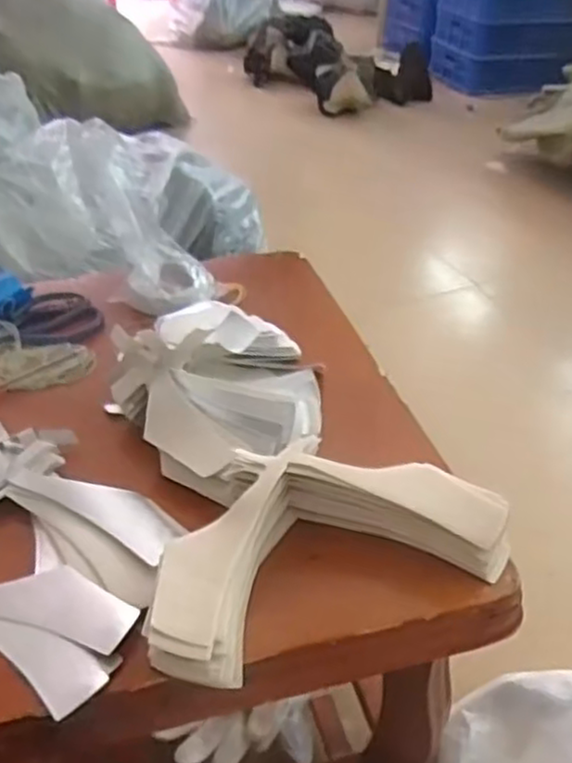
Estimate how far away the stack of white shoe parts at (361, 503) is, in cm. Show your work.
Endpoints: (148, 657), (509, 509)
Actual size ~ 31.8 cm
Size in the image = sqrt((509 - 148)**2 + (657 - 509)**2) = 390 px
Focal length ~ 720 px
Depth = focal length * actual size / size in the image = 720 * 31.8 / 390 = 58.7 cm
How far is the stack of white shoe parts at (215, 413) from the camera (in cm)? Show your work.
Endpoints: (111, 400), (321, 400)
Actual size ~ 20.8 cm
Size in the image = 321 - 111 = 210 px
Depth = focal length * actual size / size in the image = 720 * 20.8 / 210 = 71.3 cm
